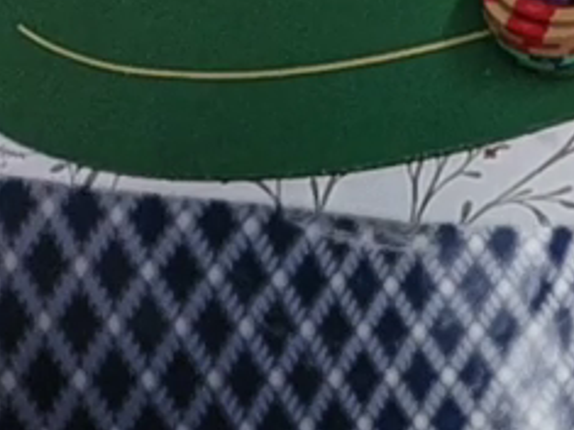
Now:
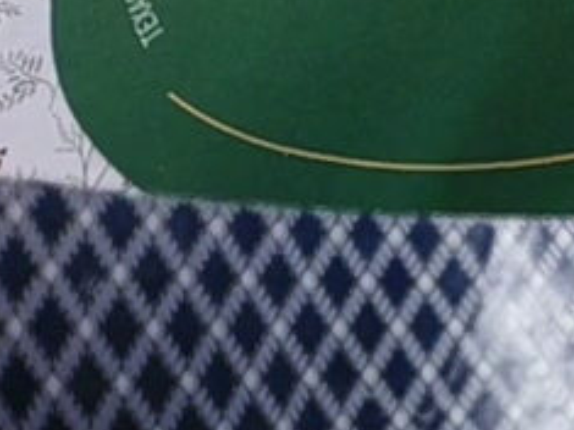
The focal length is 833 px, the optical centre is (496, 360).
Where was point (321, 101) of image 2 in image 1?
[165, 17]
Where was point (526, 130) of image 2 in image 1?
[372, 27]
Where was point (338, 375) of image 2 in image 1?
moved
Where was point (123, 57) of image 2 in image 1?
out of view
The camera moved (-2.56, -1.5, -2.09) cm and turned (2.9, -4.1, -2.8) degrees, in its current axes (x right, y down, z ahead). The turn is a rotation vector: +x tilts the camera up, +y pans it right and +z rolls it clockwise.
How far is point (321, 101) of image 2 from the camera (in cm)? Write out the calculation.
In image 1: (165, 17)
Lens distortion: too large to triangulate
Estimated depth: about 28.6 cm
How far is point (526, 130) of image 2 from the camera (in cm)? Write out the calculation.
In image 1: (372, 27)
Lens distortion: too large to triangulate
Estimated depth: about 26.5 cm
